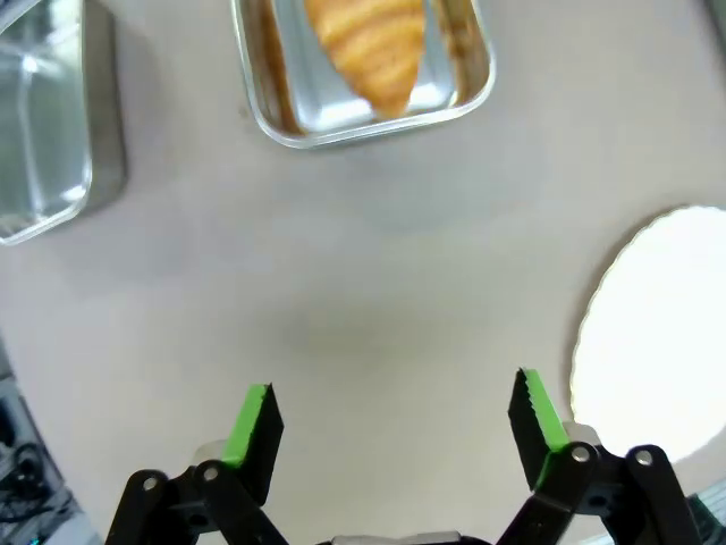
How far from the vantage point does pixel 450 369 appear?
10.73 inches

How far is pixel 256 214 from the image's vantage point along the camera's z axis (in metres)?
0.260

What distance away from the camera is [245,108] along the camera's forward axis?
24.7 centimetres

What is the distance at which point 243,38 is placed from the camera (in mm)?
188

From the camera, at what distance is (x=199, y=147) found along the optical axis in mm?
253

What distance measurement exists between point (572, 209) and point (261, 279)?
0.213 m

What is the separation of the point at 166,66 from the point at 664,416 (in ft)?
1.551

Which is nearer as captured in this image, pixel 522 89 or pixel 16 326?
pixel 522 89

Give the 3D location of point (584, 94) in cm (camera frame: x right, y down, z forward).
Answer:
(15.0, -12.5, 23.2)

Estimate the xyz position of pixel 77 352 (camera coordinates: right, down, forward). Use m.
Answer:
(-0.244, 0.063, 0.289)

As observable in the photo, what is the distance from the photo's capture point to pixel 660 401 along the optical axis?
0.262 meters

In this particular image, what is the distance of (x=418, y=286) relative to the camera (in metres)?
0.263

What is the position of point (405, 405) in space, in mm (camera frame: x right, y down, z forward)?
(30, 89, 279)

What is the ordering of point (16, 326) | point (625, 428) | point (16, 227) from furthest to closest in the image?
1. point (16, 326)
2. point (625, 428)
3. point (16, 227)

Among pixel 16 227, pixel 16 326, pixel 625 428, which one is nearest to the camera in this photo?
pixel 16 227

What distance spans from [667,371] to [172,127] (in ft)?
1.358

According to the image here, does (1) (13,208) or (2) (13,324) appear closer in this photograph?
(1) (13,208)

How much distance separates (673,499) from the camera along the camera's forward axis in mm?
69

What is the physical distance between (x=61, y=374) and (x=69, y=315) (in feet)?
0.206

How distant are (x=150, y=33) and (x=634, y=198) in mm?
370

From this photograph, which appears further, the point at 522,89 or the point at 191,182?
the point at 191,182

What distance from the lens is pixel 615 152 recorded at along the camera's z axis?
9.35 inches

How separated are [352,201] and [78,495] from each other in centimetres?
42.2
